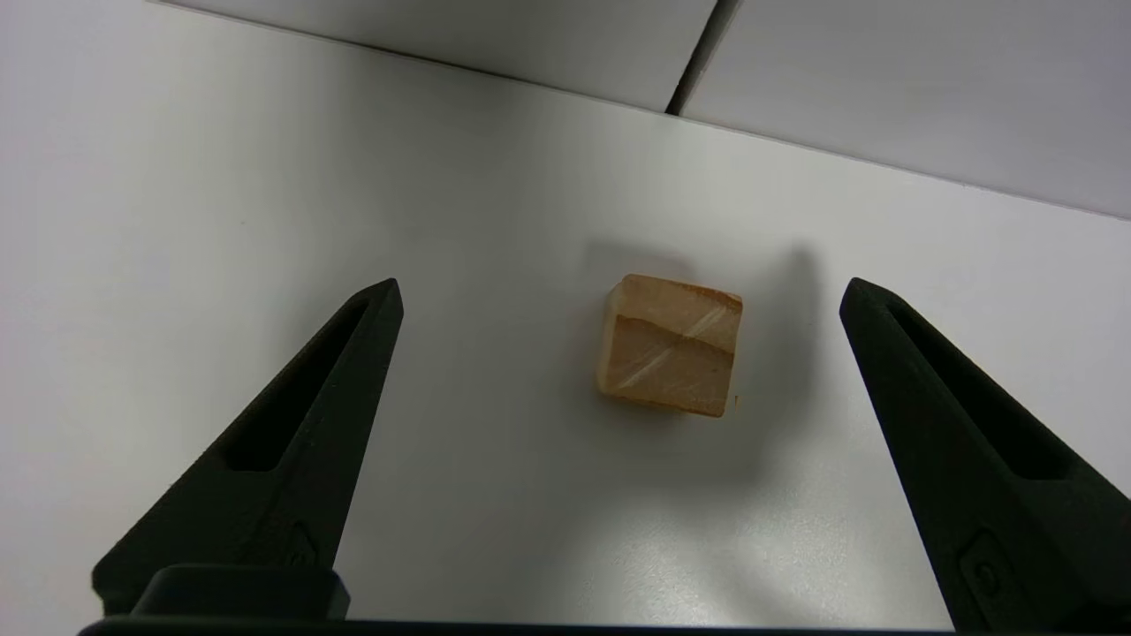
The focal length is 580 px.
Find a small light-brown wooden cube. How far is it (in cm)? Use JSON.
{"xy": [673, 319], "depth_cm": 12.9}
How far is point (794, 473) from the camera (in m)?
0.154
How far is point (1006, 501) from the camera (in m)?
0.076
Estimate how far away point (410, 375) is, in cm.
15.1
